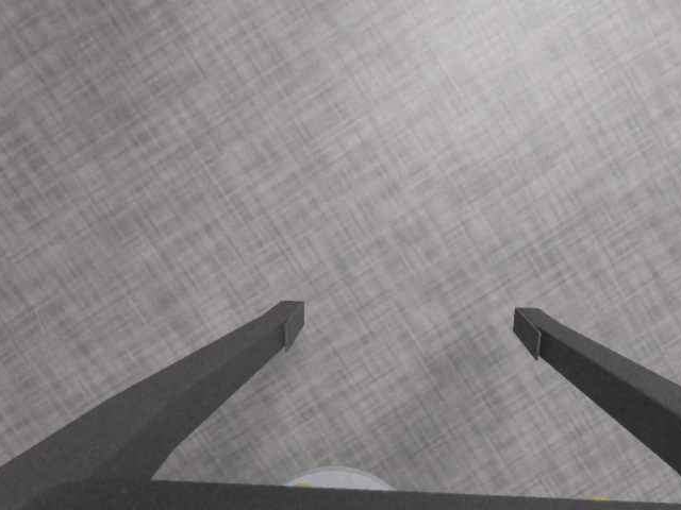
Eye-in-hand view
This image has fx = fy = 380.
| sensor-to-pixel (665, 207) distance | 17.5 centimeters. |
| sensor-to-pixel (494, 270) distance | 18.4 centimeters. |
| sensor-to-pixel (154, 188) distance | 19.4 centimeters. |
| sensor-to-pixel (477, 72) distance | 17.8 centimeters. |
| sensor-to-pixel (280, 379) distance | 19.5 centimeters. |
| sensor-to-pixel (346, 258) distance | 18.9 centimeters. |
